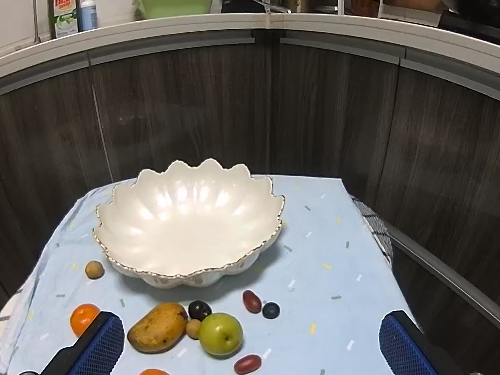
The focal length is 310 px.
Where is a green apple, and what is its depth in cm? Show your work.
Position in the image: (220, 333)
Endpoints: (198, 334), (242, 334)
Span in the image = 242 - 198 = 44 px
Physical span ~ 4.7 cm
Distance = focal length * physical span / span in the image = 310 * 4.7 / 44 = 33.1 cm
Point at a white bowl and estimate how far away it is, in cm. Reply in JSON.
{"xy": [186, 224], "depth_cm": 51.1}
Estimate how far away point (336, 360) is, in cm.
31.2
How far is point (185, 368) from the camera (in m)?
0.31
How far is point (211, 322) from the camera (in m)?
0.32
